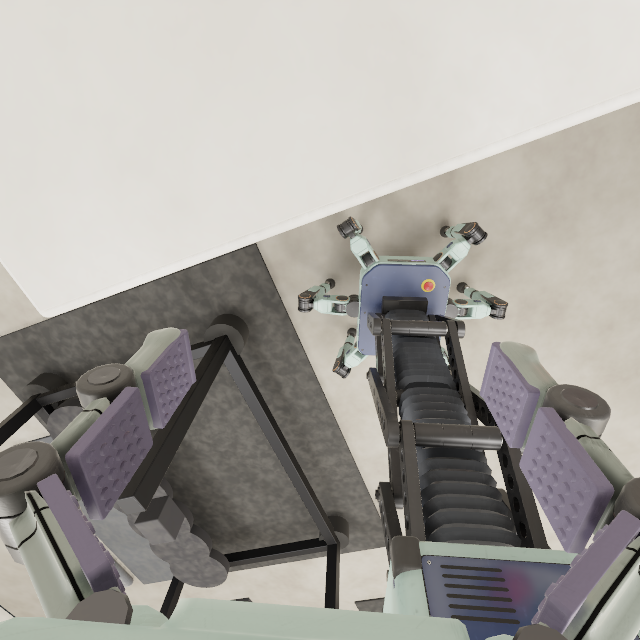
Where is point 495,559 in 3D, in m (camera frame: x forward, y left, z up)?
(0.484, -0.224, -0.305)

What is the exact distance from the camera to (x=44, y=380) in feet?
6.177

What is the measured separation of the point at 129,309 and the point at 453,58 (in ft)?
5.475

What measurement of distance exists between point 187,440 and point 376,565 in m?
1.559

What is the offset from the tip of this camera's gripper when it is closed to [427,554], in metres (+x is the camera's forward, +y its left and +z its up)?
(0.351, -0.133, -0.288)

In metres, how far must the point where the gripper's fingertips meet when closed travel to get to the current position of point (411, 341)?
1.006

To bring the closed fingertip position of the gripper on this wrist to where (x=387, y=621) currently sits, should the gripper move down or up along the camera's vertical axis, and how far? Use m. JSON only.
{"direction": "down", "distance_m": 0.023}

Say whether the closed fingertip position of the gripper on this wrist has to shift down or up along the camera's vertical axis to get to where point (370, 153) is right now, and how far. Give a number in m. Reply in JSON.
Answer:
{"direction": "up", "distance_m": 0.272}

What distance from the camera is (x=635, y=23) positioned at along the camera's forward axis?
496mm

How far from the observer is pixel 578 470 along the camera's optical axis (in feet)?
0.274

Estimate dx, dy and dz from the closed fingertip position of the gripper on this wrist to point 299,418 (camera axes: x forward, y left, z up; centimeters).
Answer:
(186.2, 11.4, -50.5)

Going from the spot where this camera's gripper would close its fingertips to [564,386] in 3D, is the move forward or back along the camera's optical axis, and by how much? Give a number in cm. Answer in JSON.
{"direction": "back", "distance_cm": 3.3}

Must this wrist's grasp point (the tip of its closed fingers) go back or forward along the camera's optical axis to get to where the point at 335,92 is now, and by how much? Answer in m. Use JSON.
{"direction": "forward", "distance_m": 0.414}

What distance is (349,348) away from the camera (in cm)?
163.9

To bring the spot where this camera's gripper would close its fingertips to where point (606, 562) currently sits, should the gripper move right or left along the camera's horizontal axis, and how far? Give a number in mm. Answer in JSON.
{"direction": "right", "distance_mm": 43}

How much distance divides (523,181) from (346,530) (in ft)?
6.718

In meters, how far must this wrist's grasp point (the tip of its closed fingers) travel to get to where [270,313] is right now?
1.606

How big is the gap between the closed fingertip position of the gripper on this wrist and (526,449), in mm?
65

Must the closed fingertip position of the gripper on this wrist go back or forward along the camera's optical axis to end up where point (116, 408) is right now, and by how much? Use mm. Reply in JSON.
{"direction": "back", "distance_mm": 41}

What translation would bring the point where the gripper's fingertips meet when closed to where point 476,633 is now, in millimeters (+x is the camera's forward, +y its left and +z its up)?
(273, -164, -326)
